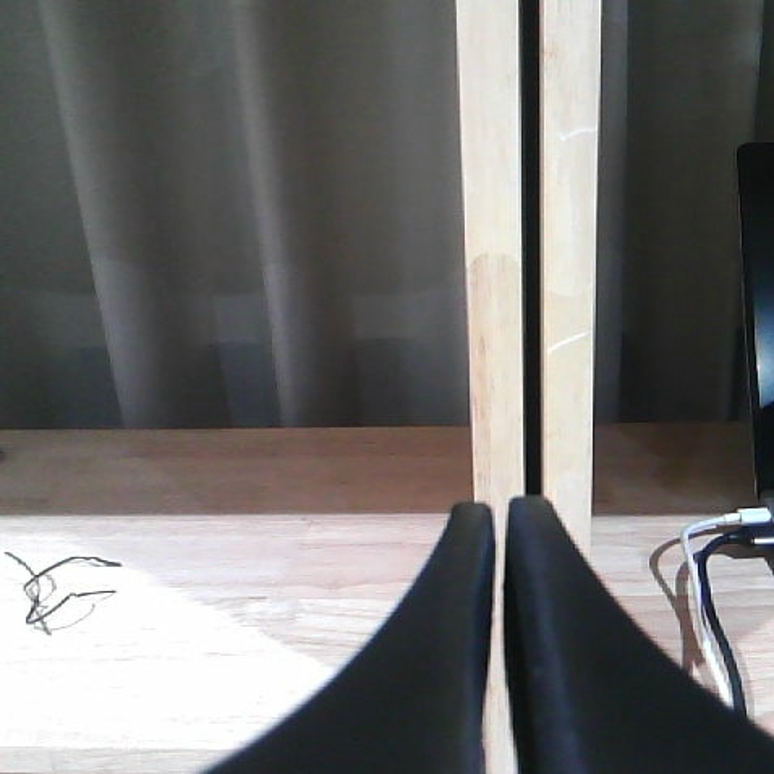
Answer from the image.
how far ahead along the gripper direction is the shelf board at x=245, y=633
Around 22.1 cm.
Q: lateral offset of the shelf board at x=245, y=633 from the end effector's fingertips.
12.2 cm to the left.
My hand camera: how far up or down to the shelf board at x=245, y=633 from my aim?
20.3 cm down.
